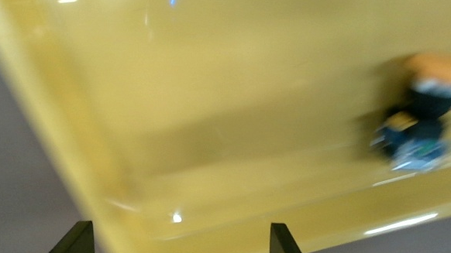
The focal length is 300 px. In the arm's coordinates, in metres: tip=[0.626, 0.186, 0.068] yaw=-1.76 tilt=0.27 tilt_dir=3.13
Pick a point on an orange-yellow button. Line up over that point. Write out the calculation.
Orange-yellow button: at (400, 121)
Going straight down, the gripper lands at: (184, 162)
Offset right in the picture ~ 0.152 m
Offset up in the picture ~ 0.036 m
Picture right, in the arm's axes = (cos(yaw), sin(yaw)) = (cos(-1.76), sin(-1.76)) = (-0.188, -0.982)
Picture up, in the arm's axes = (-sin(yaw), cos(yaw)) = (0.982, -0.188)
Move = offset right * picture right + offset up * picture up = 0.152 * (-0.188, -0.982) + 0.036 * (0.982, -0.188) = (0.007, -0.156) m
Goal = tip + move = (0.626, 0.186) + (0.007, -0.156) = (0.633, 0.030) m
Distance to move = sqrt(0.007**2 + (-0.156)**2) = 0.156 m
Lined up before moving (within 0.02 m)? 0.156 >= 0.02, so no
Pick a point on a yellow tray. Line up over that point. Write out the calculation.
Yellow tray: at (211, 88)
Going straight down, the gripper lands at: (184, 162)
Offset right in the picture ~ 0.021 m
Offset up in the picture ~ 0.059 m
Picture right, in the arm's axes = (cos(yaw), sin(yaw)) = (cos(-1.76), sin(-1.76)) = (-0.188, -0.982)
Picture up, in the arm's axes = (-sin(yaw), cos(yaw)) = (0.982, -0.188)
Move = offset right * picture right + offset up * picture up = 0.021 * (-0.188, -0.982) + 0.059 * (0.982, -0.188) = (0.054, -0.032) m
Goal = tip + move = (0.626, 0.186) + (0.054, -0.032) = (0.680, 0.154) m
Distance to move = sqrt(0.054**2 + (-0.032)**2) = 0.063 m
Lined up before moving (within 0.02 m)? 0.063 >= 0.02, so no
